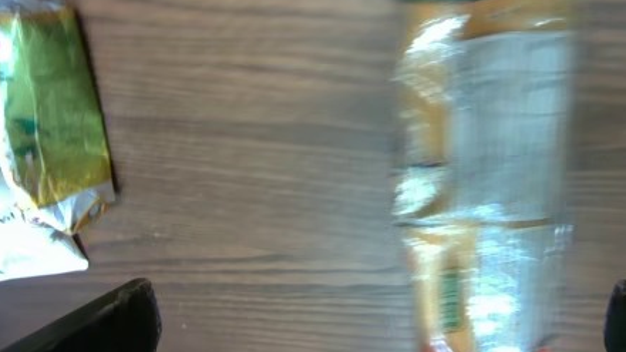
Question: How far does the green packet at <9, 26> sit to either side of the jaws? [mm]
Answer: My estimate is 187 mm to the left.

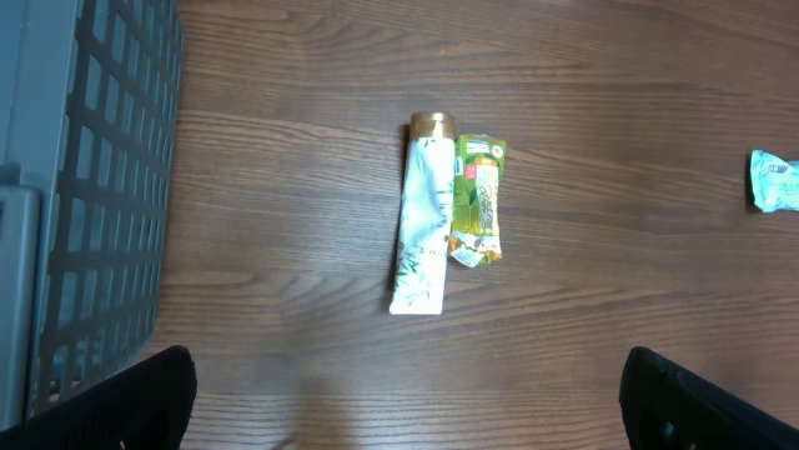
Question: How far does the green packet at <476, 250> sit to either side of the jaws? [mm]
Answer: My estimate is 77 mm to the right.

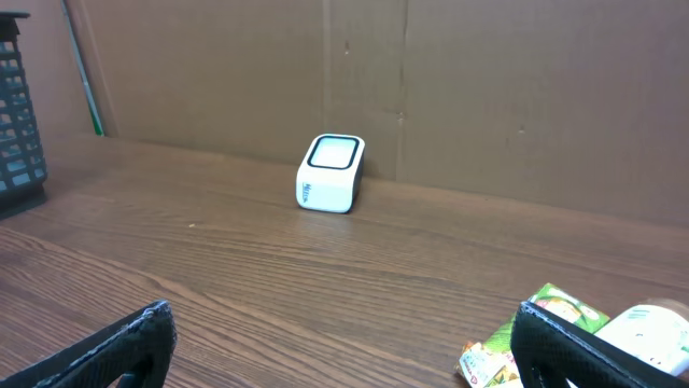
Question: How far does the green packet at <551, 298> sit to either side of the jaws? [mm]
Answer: My estimate is 185 mm to the right.

